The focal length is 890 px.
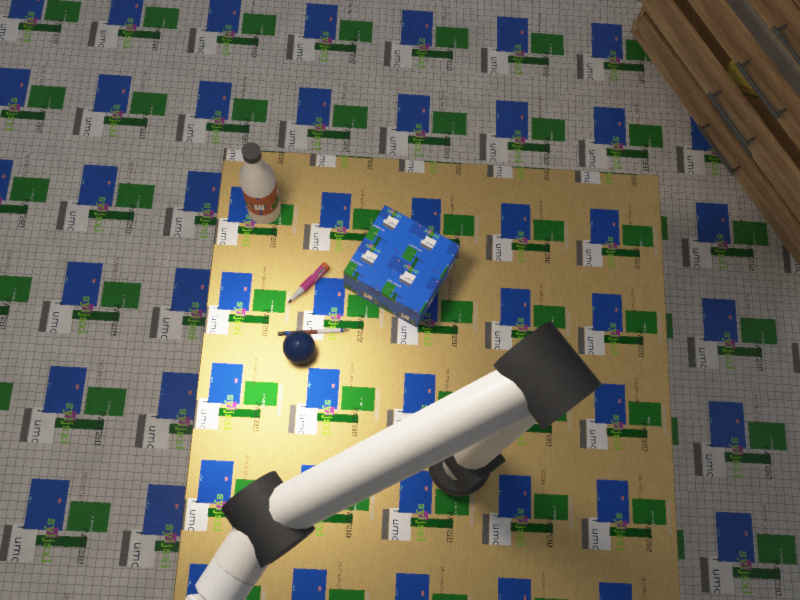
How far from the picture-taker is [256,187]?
149.0 cm

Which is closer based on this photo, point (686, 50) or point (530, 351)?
point (530, 351)

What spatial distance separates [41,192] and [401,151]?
95.8cm

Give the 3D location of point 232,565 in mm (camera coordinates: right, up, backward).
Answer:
(-196, -310, -1045)

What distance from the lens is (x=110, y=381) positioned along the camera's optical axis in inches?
86.89

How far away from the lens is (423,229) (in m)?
1.552

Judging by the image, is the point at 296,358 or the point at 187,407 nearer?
the point at 296,358

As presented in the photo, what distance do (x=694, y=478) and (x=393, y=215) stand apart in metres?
1.149

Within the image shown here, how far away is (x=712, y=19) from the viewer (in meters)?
2.161

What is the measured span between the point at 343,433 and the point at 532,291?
42.6 centimetres

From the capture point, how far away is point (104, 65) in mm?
2473

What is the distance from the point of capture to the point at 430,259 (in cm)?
153.6

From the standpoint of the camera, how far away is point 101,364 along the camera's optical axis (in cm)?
221.9

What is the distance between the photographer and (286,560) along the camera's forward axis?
4.773ft

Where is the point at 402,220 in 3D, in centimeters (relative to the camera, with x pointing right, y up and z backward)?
(0.4, 13.8, -155.5)

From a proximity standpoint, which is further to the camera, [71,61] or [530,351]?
[71,61]

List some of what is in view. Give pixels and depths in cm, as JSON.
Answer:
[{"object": "marker", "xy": [311, 280], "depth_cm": 158.6}, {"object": "pen", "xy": [315, 331], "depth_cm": 156.6}]

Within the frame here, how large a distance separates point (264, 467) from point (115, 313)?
94.0 cm
